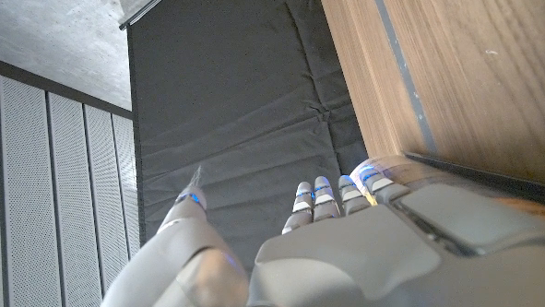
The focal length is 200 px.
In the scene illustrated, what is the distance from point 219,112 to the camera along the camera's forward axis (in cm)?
76.8

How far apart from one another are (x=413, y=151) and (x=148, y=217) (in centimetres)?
87.6

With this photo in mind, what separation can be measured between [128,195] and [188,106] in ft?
3.830

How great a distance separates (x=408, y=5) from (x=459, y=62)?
84 millimetres

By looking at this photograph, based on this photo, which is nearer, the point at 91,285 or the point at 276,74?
the point at 276,74

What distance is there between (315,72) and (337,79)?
0.073 m

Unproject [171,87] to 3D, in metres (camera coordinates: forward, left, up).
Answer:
(0.869, 0.424, 0.255)

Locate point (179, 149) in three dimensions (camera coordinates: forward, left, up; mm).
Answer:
(800, 368, 12)

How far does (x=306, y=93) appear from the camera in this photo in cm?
65.8

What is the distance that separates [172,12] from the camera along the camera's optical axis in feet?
3.112

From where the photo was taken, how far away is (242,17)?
79.8cm

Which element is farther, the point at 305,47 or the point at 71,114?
the point at 71,114

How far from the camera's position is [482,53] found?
0.147 meters

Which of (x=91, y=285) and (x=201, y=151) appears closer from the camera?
(x=201, y=151)

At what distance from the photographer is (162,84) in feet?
2.922

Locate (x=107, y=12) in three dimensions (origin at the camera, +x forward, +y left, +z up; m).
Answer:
(1.013, 0.801, 0.626)

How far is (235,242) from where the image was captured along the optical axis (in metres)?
0.671

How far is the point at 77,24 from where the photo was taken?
3.362ft

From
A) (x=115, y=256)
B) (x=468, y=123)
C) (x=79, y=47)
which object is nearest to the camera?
(x=468, y=123)

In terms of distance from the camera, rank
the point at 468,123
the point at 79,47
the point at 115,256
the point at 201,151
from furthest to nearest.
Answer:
the point at 115,256 > the point at 79,47 > the point at 201,151 > the point at 468,123

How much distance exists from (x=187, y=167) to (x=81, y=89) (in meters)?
1.281

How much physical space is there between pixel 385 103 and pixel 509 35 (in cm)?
19.8

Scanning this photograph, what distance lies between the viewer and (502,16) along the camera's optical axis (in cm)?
13.0
